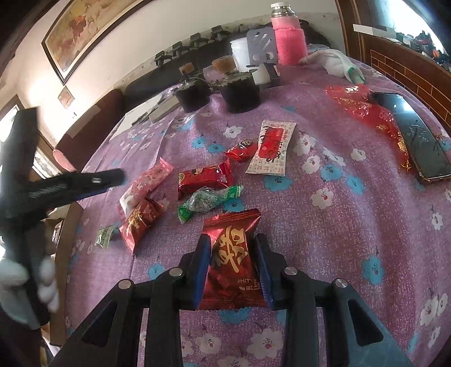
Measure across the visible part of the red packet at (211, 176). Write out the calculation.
Actual size ≈ 5.8 cm
Opposite edges: (178, 186), (231, 171)
Size in the image = √((231 - 178)² + (186 - 171)²) = 55 px
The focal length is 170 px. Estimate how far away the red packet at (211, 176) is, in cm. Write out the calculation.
Distance from the camera = focal length · actual size / size in the image = 170 · 5.8 / 55 = 17.9 cm
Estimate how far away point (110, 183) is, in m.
0.147
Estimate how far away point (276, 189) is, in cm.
15.1
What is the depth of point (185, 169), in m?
0.213
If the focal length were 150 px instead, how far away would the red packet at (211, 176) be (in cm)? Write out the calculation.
Distance from the camera = focal length · actual size / size in the image = 150 · 5.8 / 55 = 15.8 cm
